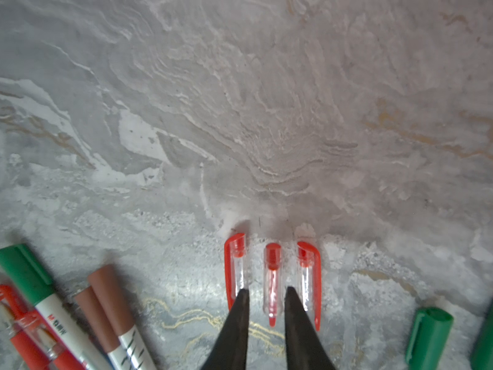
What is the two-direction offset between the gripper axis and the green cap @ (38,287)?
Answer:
left 0.148 m, then down 0.032 m
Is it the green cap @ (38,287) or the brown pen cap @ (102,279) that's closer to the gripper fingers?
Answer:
brown pen cap
